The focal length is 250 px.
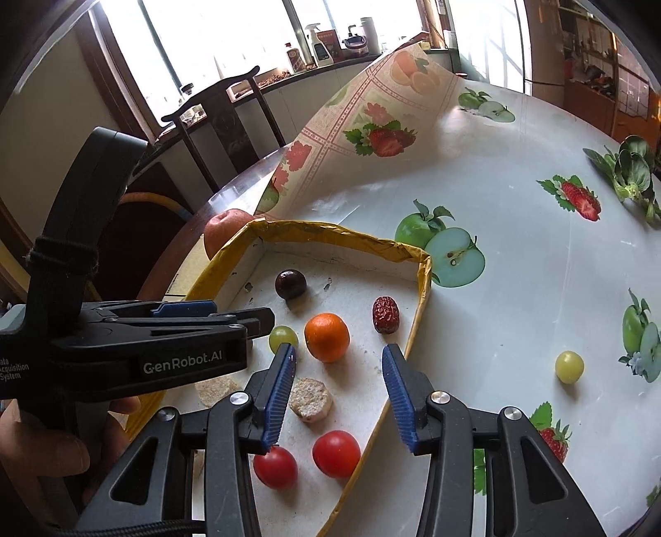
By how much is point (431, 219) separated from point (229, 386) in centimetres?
23.1

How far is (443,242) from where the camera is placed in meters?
0.219

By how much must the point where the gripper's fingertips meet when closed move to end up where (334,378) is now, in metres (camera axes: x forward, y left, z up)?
(0.054, 0.003, -0.034)

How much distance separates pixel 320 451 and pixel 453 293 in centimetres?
15.7

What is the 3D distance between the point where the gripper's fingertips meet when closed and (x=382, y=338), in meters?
0.070

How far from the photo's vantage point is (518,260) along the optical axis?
0.601 feet

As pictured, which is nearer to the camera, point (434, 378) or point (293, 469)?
point (293, 469)

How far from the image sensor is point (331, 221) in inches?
10.91

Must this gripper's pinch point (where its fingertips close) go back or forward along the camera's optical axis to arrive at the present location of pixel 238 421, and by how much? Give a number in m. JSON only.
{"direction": "back", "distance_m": 0.062}

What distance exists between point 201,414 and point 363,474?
0.126m

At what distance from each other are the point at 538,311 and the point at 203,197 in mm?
1280

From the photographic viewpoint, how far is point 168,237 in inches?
42.09

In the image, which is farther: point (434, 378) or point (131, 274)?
point (131, 274)

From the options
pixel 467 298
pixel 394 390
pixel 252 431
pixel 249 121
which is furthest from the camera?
pixel 249 121

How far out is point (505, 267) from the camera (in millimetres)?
186

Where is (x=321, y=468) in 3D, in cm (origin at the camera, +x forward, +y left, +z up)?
(12.7, 1.0, -11.3)

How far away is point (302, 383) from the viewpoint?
0.172 metres

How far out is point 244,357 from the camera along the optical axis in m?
0.109

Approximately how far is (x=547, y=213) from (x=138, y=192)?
1382 millimetres

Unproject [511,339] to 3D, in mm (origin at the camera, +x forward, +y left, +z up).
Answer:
(160, -135, -43)

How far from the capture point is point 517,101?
241mm

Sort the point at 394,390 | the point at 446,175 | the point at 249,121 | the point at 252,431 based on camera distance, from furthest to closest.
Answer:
the point at 249,121 → the point at 446,175 → the point at 394,390 → the point at 252,431

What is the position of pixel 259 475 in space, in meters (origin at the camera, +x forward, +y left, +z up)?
(0.128, 0.051, -0.126)

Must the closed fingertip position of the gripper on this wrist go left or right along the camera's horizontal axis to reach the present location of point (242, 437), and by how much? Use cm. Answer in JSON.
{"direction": "left", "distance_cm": 3.0}

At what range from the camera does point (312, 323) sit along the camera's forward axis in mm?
171

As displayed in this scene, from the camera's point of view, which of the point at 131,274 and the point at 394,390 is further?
the point at 131,274

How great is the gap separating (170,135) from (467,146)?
3.747ft
